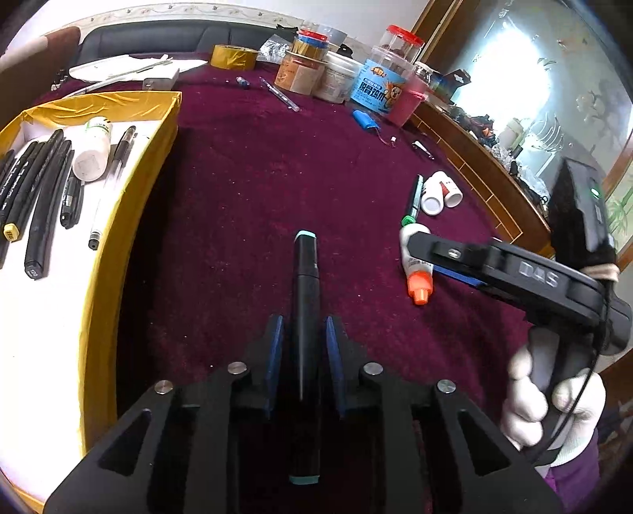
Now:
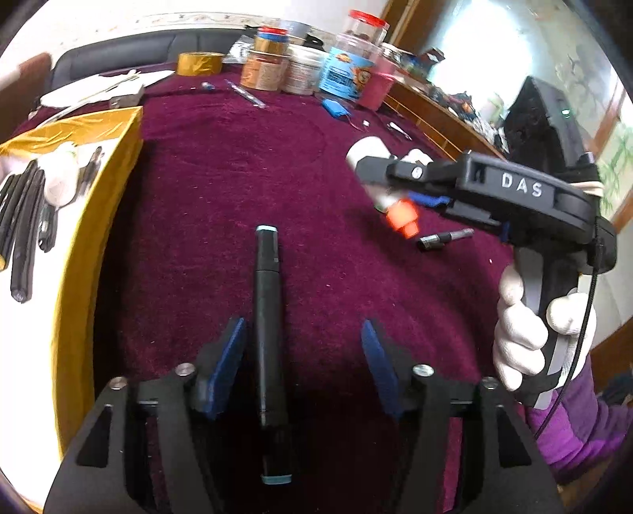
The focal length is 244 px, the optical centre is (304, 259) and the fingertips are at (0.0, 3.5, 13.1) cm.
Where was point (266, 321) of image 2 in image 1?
[306, 325]
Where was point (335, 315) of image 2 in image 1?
[367, 326]
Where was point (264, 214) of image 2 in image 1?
[300, 219]
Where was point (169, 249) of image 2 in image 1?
[204, 243]
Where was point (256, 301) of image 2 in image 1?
[297, 305]
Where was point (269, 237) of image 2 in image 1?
[309, 242]
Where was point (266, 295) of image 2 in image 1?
[306, 299]
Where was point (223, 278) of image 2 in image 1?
[260, 279]
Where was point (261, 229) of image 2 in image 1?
[302, 234]
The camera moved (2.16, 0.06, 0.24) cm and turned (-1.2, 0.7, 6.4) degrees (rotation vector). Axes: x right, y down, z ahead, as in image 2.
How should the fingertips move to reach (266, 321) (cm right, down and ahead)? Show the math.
Same point in image 1: (306, 325)
Lens distortion: small
Without the rotation = (306, 325) rotated by (1.2, -0.7, -6.4) degrees = (310, 319)
Parallax in x = 310 - 266 = 44 px
Pixels from centre = 310 - 304 = 6 px
Depth = (focal length * move right - pixels from centre * move ahead) / parallax = (244 * 2.16 - 6 * 0.24) / 44 = (527.04 - 1.44) / 44 = 525.6 / 44 = 11.9 cm
Right of the camera = (x - centre x) * depth / focal length = (266 - 304) * 11.9 / 244 = -1.9 cm
Down from the camera = (y - centre y) * depth / focal length = (321 - 259) * 11.9 / 244 = 3.0 cm
From the fingertips = (right, down, depth) - fingertips = (-1.9, 3.0, 11.9) - (0.0, 3.5, 13.1) = (-1.9, -0.5, -1.2) cm
Between the fingers? yes
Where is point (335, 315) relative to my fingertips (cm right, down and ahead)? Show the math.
Same point in image 1: (367, 326)
Lens distortion: small
Without the rotation = (367, 326) rotated by (1.2, -0.7, -6.4) degrees = (370, 313)
Parallax in x = 370 - 335 = 35 px
Pixels from centre = 370 - 304 = 66 px
Depth = (focal length * move right - pixels from centre * move ahead) / parallax = (244 * 2.16 - 66 * 0.24) / 35 = (527.04 - 15.84) / 35 = 511.2 / 35 = 14.6 cm
Right of the camera = (x - centre x) * depth / focal length = (335 - 304) * 14.6 / 244 = 1.9 cm
Down from the camera = (y - centre y) * depth / focal length = (315 - 259) * 14.6 / 244 = 3.4 cm
From the fingertips = (right, down, depth) - fingertips = (1.9, 3.4, 14.6) - (0.0, 3.5, 13.1) = (1.9, -0.1, 1.5) cm
Between the fingers? maybe
